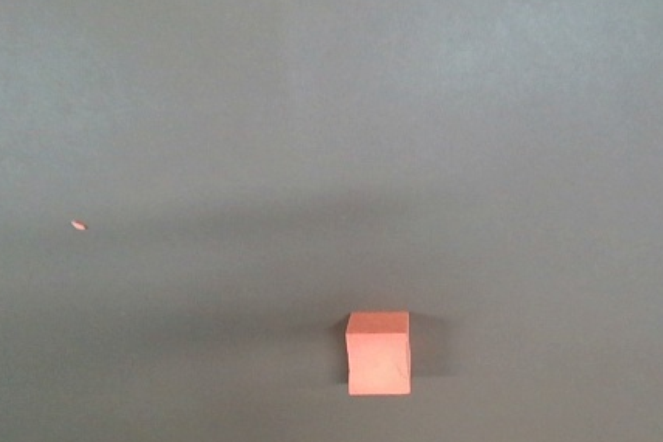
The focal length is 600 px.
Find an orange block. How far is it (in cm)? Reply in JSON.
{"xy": [377, 335], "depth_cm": 56.8}
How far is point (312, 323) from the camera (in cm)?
62.5
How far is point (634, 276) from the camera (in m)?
0.604
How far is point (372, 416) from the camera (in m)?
0.652
